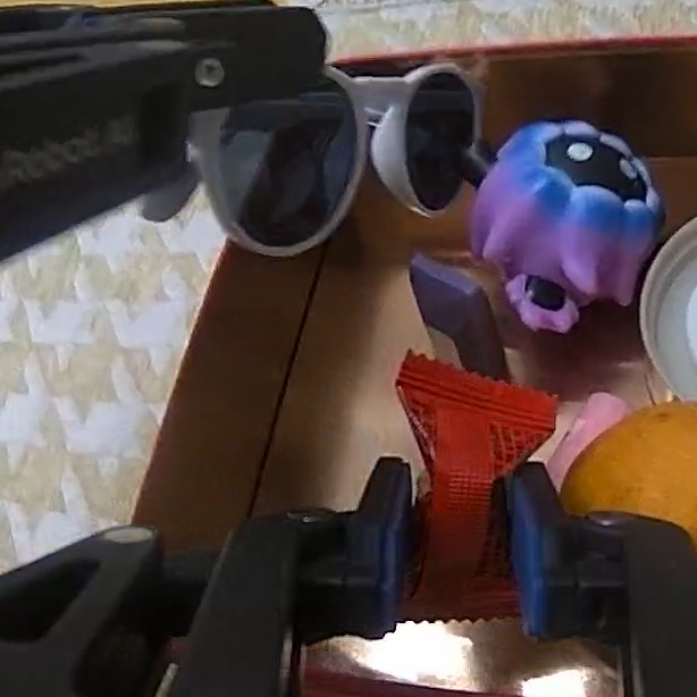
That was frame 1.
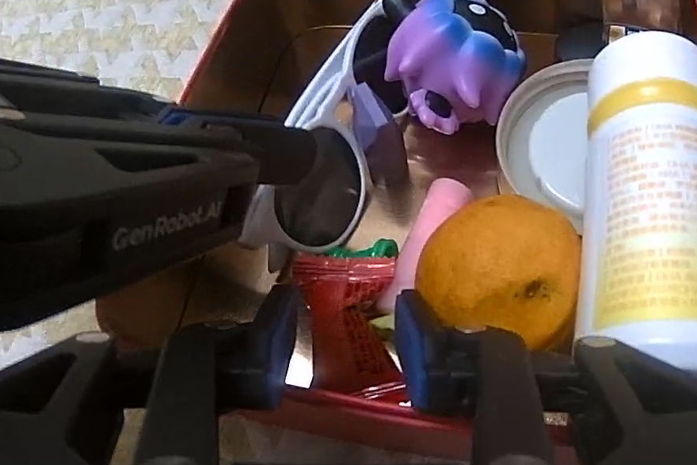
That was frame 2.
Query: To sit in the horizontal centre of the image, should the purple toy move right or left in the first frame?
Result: left
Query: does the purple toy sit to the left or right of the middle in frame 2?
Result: right
